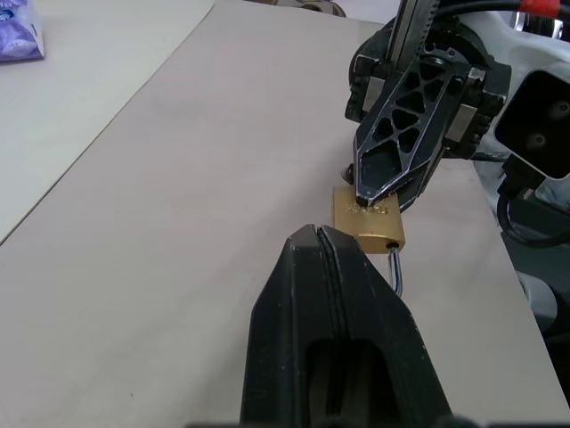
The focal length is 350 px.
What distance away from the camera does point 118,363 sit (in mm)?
190

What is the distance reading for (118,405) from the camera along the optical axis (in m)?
0.177

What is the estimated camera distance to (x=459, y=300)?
0.242m

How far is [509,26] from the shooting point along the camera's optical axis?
0.154 m

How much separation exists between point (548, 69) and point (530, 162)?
4.1 centimetres

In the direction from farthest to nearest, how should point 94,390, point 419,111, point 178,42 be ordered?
point 178,42 > point 94,390 > point 419,111

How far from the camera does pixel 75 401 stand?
17.6 cm

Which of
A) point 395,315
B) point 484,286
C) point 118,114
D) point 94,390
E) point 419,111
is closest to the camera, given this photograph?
point 395,315

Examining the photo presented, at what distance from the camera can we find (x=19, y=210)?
0.854ft

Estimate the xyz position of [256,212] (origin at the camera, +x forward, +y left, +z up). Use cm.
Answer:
(27.5, 2.3, 0.2)

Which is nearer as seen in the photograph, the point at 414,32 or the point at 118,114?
the point at 414,32

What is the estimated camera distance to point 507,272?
26.4 cm

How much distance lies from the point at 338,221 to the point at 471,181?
278mm

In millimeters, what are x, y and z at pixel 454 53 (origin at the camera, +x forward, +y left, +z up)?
(142, -69, 66)

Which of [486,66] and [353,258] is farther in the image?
[486,66]

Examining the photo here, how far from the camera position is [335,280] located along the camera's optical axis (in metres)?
0.068

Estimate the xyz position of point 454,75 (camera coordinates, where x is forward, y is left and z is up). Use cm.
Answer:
(13.4, -6.5, 5.4)

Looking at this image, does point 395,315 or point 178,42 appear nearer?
point 395,315

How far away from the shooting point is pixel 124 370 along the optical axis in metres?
0.188

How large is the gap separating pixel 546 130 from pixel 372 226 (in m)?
0.103

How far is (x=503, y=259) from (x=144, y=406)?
269 millimetres

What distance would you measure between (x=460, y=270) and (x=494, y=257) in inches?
1.46

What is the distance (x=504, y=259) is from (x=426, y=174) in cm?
19.7
